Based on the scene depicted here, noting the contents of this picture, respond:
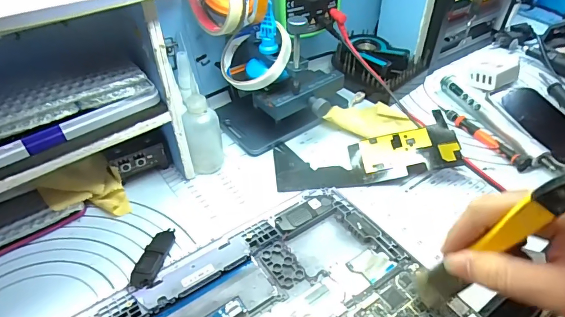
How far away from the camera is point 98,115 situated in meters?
0.335

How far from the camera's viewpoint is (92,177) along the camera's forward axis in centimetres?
39.7

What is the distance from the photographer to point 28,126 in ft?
1.001

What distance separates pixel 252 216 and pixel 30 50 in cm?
25.2

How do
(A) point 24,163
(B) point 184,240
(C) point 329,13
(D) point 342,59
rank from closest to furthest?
(A) point 24,163 → (B) point 184,240 → (C) point 329,13 → (D) point 342,59

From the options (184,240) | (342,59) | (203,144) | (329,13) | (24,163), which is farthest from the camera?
(342,59)

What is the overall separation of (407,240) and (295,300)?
0.400 feet

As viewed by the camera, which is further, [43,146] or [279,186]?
[279,186]

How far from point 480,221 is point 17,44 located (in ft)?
1.286

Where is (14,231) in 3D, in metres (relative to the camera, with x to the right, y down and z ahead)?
(-0.243, 0.066, 0.355)

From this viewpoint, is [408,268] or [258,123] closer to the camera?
[408,268]

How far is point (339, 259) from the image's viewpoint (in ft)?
1.147

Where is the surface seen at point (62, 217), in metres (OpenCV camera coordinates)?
(-0.208, 0.056, 0.369)

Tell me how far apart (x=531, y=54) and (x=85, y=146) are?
63.1 cm

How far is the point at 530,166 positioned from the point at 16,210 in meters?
0.533

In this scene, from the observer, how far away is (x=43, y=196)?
382 millimetres

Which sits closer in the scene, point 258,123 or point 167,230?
point 167,230

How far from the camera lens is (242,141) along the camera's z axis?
46.3 cm

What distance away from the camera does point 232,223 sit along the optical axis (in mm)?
385

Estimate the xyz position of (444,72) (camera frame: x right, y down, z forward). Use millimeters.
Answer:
(238, -127, 575)

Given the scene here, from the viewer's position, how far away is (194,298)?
0.325 meters

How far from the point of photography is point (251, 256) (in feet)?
1.153

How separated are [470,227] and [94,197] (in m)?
0.341
